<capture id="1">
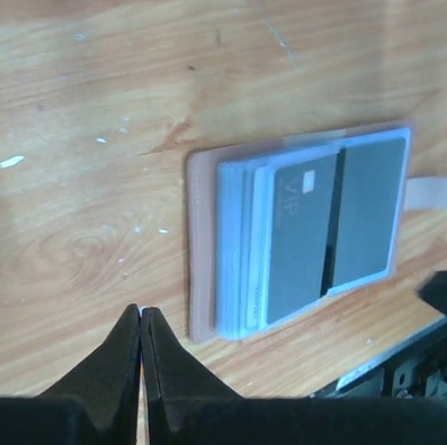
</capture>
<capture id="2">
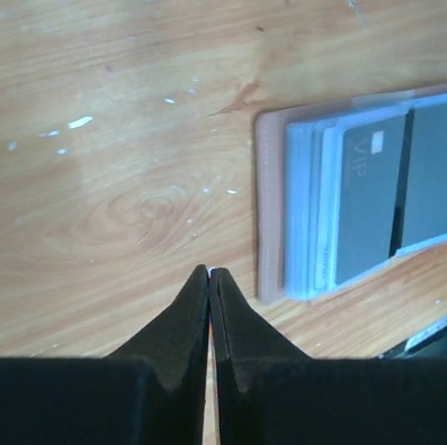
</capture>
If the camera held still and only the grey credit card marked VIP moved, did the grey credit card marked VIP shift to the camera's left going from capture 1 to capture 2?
No
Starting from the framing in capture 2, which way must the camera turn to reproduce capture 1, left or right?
Right
